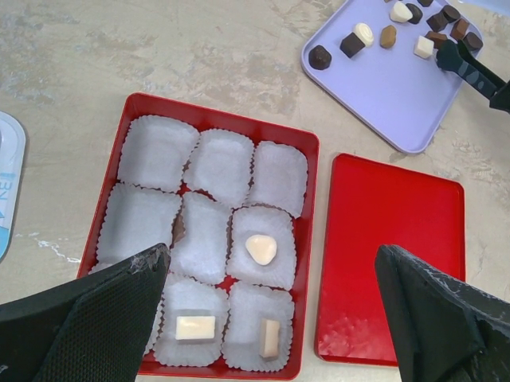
Prompt: Compared with panning left, does panning the camera right carry more or less chance of the flat red lid blocking the middle of the view?
[A] less
[B] more
Response: B

Prompt: Which image half, left or right, should the arm drop a lid in so it shares a side with the flat red lid?
[A] right
[B] left
Response: A

